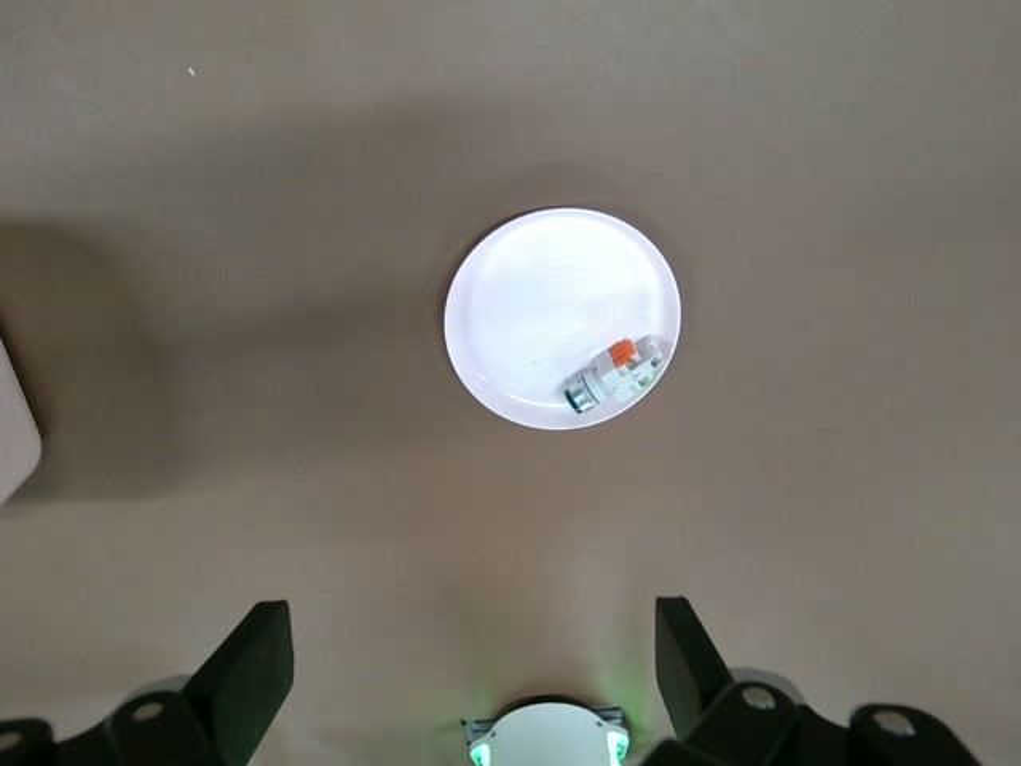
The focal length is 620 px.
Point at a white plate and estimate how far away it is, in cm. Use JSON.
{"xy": [562, 283], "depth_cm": 48.3}
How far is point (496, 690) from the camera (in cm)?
70.5
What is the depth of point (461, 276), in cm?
46.8
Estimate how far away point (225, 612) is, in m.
0.640
